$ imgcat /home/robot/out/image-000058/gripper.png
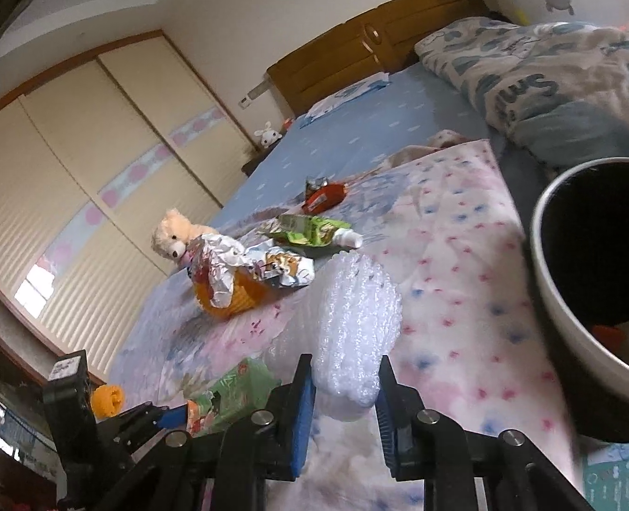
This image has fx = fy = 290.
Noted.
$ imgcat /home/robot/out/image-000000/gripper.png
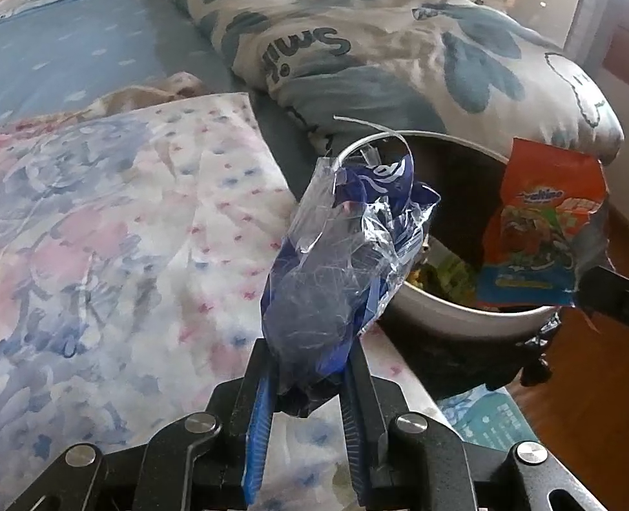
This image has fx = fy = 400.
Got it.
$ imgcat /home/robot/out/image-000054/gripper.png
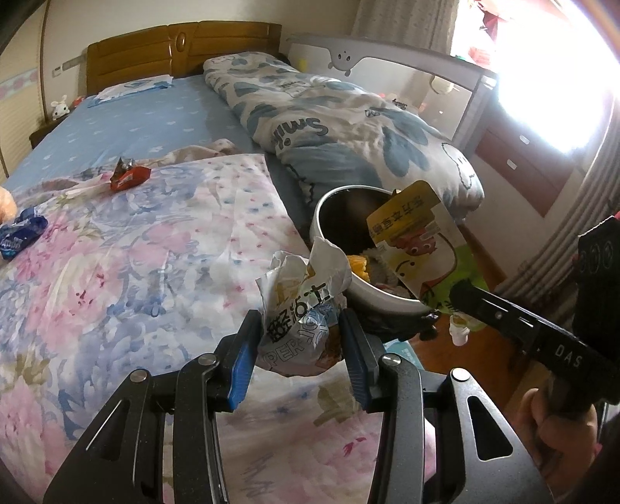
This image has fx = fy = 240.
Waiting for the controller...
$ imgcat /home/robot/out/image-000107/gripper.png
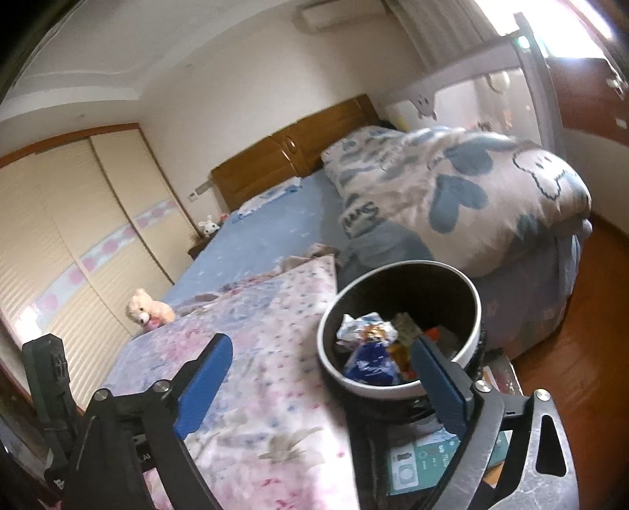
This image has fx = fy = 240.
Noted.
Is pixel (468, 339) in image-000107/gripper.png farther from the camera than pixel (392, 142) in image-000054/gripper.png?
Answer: No.
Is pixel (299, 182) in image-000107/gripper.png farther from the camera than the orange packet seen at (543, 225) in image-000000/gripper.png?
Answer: Yes.
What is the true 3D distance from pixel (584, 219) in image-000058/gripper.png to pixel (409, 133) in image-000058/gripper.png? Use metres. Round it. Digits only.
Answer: 0.61
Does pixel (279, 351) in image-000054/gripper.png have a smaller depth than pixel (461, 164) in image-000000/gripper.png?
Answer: Yes.
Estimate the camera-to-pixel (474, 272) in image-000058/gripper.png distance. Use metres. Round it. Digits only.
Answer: 0.18
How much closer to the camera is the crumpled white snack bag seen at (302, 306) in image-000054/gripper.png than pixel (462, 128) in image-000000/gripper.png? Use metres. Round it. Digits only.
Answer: 0.29
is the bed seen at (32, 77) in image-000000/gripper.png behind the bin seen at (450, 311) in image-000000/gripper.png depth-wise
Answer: Yes.
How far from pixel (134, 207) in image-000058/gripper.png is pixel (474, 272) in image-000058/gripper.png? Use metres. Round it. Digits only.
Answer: 1.92
